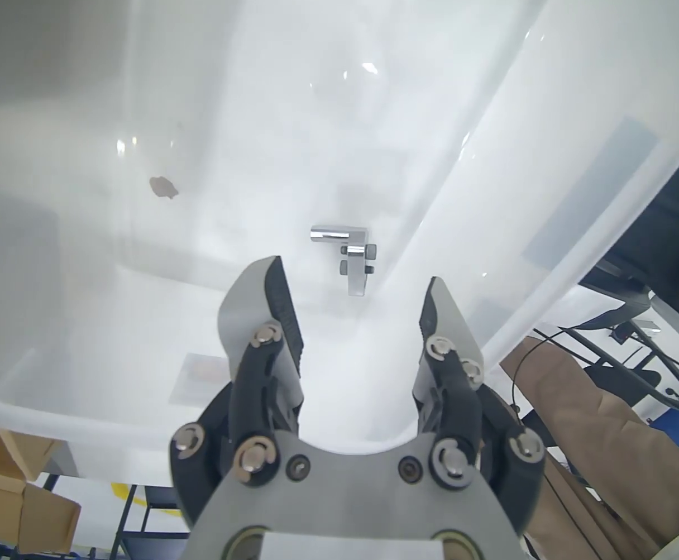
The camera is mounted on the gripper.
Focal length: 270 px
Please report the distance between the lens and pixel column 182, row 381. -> Roughly 9 inches.
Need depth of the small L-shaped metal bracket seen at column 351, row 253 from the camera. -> Roughly 7 inches.
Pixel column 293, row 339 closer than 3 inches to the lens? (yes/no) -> No.
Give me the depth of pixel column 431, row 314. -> Roughly 4 inches.
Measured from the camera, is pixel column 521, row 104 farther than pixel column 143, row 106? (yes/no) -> Yes.
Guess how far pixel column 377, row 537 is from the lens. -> Roughly 2 inches.
